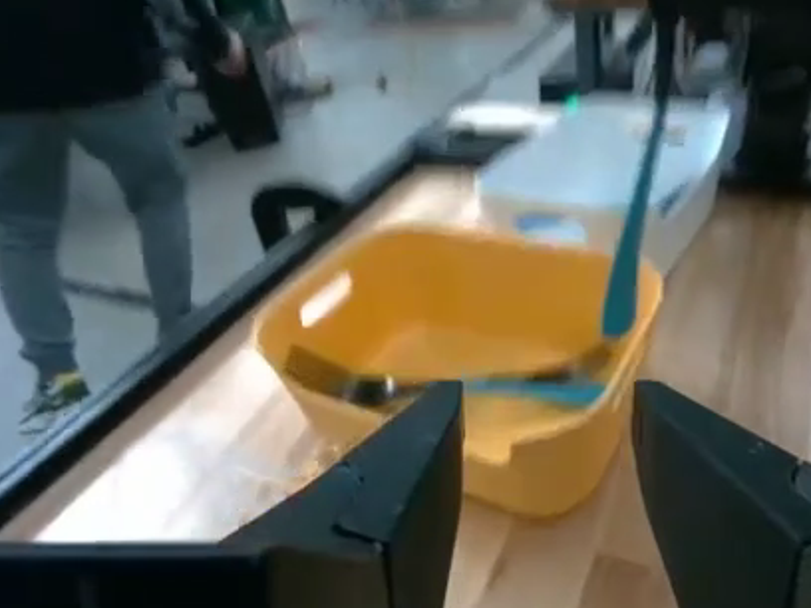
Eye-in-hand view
**How far is the yellow bin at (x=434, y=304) displaced sideways from the gripper fingers?
1) right 5.5cm 2) left 5.5cm**
2

**What's the depth to the yellow bin?
1) 44.8cm 2) 72.9cm**
1

